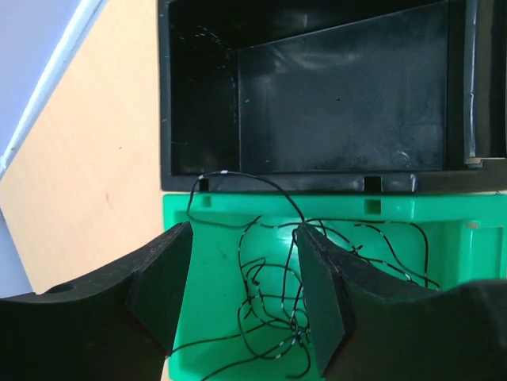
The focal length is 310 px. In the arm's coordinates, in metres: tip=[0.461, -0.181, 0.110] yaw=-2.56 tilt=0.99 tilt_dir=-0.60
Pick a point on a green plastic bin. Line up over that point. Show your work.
Green plastic bin: at (463, 229)
Going straight down, the gripper lands at: (306, 216)
Offset right in the picture ≈ 0.093 m
Offset up in the picture ≈ 0.000 m
Picture right, in the arm's axes = (cos(yaw), sin(yaw)) = (cos(-2.56), sin(-2.56)) = (-0.836, -0.549)
Picture up, in the arm's axes = (-sin(yaw), cos(yaw)) = (0.549, -0.836)
Move = offset right * picture right + offset up * picture up = 0.093 * (-0.836, -0.549) + 0.000 * (0.549, -0.836) = (-0.078, -0.051) m
Target = tip + move = (0.461, -0.181) + (-0.078, -0.051) = (0.383, -0.232) m
Length of the move = sqrt((-0.078)^2 + (-0.051)^2) = 0.093 m
Already lined up (within 0.02 m)? 0.093 >= 0.02, so no
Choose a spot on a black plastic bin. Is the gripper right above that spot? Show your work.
Black plastic bin: at (314, 95)
Going straight down, the gripper lands at: (306, 216)
Offset right in the picture ≈ 0.009 m
Offset up in the picture ≈ 0.084 m
Picture right, in the arm's axes = (cos(yaw), sin(yaw)) = (cos(-2.56), sin(-2.56)) = (-0.836, -0.549)
Picture up, in the arm's axes = (-sin(yaw), cos(yaw)) = (0.549, -0.836)
Move = offset right * picture right + offset up * picture up = 0.009 * (-0.836, -0.549) + 0.084 * (0.549, -0.836) = (0.039, -0.075) m
Target = tip + move = (0.461, -0.181) + (0.039, -0.075) = (0.500, -0.256) m
Length of the move = sqrt(0.039^2 + (-0.075)^2) = 0.085 m
Lined up (within 0.02 m)? 0.085 >= 0.02, so no
